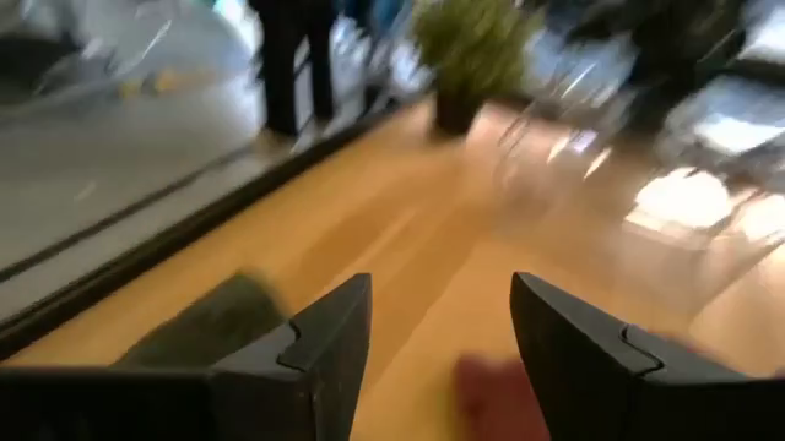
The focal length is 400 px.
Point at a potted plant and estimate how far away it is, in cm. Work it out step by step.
Pixel: (470, 31)
Opposite edges: (428, 67), (523, 67)
Span in the image = 523 - 428 = 95 px
Actual span: about 12.2 cm
Distance = focal length * actual span / span in the image = 400 * 12.2 / 95 = 51.4 cm
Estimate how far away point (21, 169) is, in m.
1.95
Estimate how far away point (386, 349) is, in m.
0.34
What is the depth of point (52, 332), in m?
0.32
